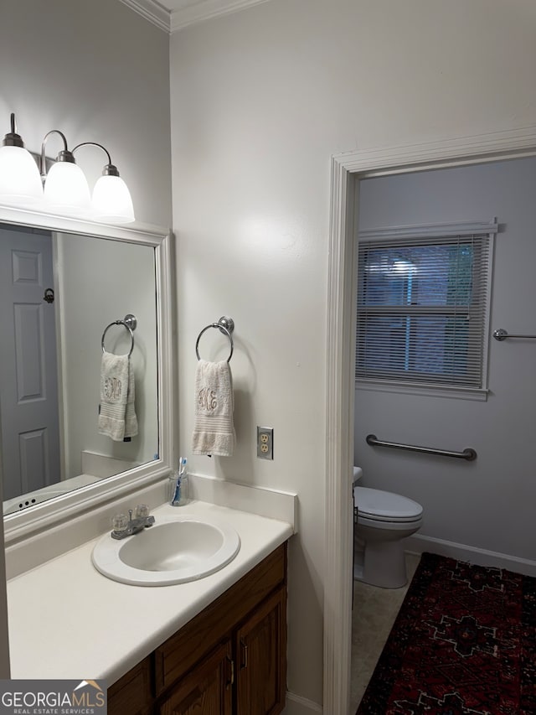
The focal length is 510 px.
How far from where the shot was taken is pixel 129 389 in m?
1.93

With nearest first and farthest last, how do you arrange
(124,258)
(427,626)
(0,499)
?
(0,499)
(124,258)
(427,626)

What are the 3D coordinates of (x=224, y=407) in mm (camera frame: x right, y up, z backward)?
(-162, -185, -1869)

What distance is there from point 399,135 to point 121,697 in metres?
1.72

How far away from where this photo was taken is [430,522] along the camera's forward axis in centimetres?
317

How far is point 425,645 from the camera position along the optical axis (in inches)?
92.0

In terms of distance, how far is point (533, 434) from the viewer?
281 centimetres

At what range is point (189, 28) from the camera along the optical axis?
1.93m

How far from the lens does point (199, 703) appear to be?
1.44 meters

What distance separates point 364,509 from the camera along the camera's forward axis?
286 centimetres

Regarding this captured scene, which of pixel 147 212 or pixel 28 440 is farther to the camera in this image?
pixel 147 212

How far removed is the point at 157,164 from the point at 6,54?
0.63 meters

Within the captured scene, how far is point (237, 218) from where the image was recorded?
190 cm

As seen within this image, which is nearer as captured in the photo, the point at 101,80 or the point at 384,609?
the point at 101,80

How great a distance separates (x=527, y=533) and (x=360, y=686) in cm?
139

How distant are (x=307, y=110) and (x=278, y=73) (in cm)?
18

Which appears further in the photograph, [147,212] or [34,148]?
[147,212]

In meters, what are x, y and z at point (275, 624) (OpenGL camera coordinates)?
(0.03, -0.96, -1.82)

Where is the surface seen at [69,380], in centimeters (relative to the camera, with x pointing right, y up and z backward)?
(-66, -8, -169)

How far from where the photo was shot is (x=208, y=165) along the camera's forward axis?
6.39 feet

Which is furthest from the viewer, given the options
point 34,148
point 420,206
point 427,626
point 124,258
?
point 420,206

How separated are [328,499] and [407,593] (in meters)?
1.37

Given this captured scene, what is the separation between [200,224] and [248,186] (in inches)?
9.8
